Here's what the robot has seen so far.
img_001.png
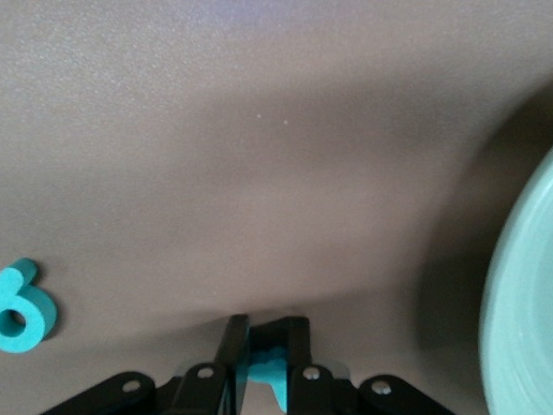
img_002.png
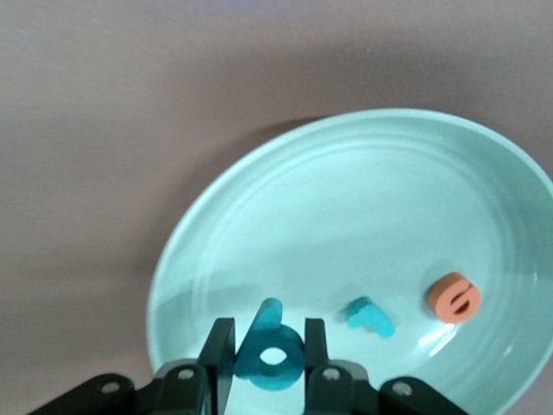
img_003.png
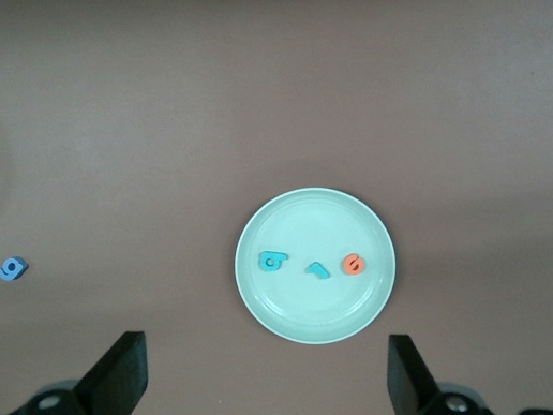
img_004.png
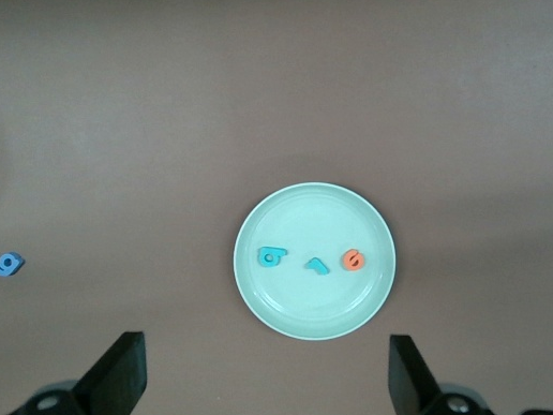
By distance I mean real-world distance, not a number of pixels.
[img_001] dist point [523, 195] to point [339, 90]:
6.5 cm
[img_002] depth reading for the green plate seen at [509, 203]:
19.2 cm
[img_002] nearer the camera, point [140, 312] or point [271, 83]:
point [271, 83]
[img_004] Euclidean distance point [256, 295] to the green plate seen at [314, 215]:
12.7 cm
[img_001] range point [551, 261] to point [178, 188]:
13.2 cm
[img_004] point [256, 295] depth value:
53.7 cm
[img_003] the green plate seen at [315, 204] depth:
52.7 cm
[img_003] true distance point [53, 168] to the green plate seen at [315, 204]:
34.7 cm
